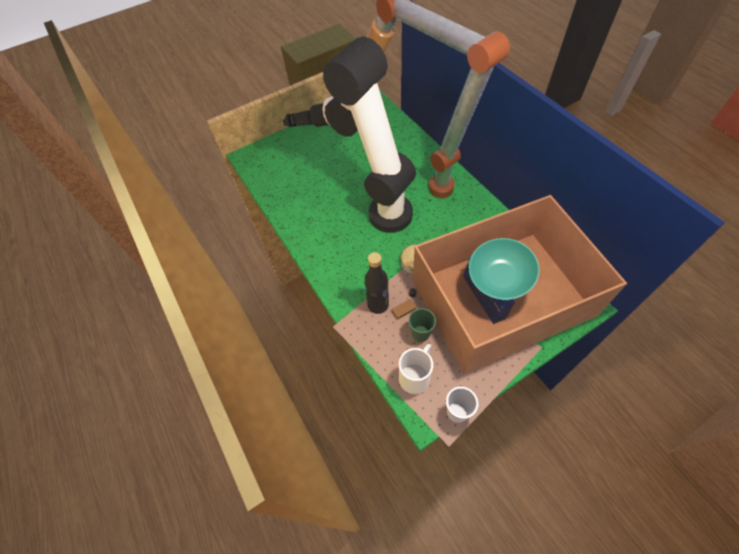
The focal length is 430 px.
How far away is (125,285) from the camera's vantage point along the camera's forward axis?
2388 mm

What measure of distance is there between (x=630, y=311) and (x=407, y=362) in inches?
28.66

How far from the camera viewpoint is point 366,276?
3.491 ft

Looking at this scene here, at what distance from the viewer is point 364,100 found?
100.4 centimetres

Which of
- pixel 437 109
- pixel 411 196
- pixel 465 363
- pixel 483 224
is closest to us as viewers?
pixel 465 363

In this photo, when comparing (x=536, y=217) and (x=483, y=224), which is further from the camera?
(x=536, y=217)

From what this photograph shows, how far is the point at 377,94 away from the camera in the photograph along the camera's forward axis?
1.015 m

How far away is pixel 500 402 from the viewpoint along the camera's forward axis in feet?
6.403

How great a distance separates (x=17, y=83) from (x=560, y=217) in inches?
72.12

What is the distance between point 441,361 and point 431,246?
294 mm

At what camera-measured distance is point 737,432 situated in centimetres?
144.5

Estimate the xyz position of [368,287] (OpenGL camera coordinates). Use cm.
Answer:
(-0.3, -2.6, -107.3)

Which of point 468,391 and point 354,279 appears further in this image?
point 354,279

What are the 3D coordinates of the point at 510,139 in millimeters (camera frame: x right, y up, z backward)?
(450, 438, -1376)

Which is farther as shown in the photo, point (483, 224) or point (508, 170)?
point (508, 170)

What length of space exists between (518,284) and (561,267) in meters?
0.217

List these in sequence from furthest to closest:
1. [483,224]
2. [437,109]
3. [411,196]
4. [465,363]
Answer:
[437,109]
[411,196]
[483,224]
[465,363]

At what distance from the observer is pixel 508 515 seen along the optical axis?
171.9cm

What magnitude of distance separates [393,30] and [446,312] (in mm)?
795

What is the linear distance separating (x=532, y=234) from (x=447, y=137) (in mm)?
389

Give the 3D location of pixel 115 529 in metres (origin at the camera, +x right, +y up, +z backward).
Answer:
(-1.043, -1.036, -1.767)

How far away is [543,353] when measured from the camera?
3.604ft

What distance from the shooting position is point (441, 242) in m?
1.112
